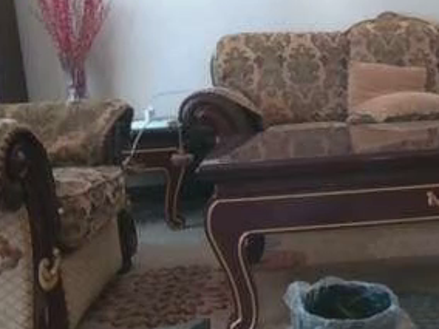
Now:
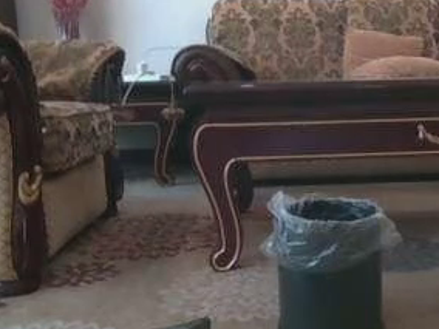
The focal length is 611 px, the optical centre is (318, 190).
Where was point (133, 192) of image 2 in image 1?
[146, 238]
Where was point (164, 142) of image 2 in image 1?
[174, 188]
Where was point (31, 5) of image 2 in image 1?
[37, 49]
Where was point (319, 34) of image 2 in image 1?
[322, 69]
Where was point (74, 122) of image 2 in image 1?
[89, 197]
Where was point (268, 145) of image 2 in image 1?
[280, 218]
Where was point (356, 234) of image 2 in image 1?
out of view
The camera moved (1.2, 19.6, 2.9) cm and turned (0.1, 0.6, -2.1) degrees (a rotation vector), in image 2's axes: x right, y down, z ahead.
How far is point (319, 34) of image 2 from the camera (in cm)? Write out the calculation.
Same point in image 1: (322, 69)
Lens distortion: small
Corrected for the turn = (322, 69) rotated by (-0.1, -0.6, 2.1) degrees = (320, 70)
Disparity in y = 70 - 34 = 36 px
Pixels from centre = 70 - 190 = -120 px
Depth = (focal length * move down - pixels from centre * move ahead) / disparity = (611 * 19.6 - (-120) * 2.9) / 36 = (11975.6 - (-348)) / 36 = 12323.6 / 36 = 342.3 cm
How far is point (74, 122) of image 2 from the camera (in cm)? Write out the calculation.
Same point in image 1: (89, 197)
Lens distortion: small
Corrected for the turn = (89, 197) rotated by (-0.1, -0.6, 2.1) degrees = (82, 190)
Disparity in y = 190 - 122 = 68 px
Pixels from centre = 190 - 190 = 0 px
Depth = (focal length * move down - pixels from centre * move ahead) / disparity = (611 * 19.6 - 0 * 2.9) / 68 = (11975.6 - 0) / 68 = 11975.6 / 68 = 176.1 cm
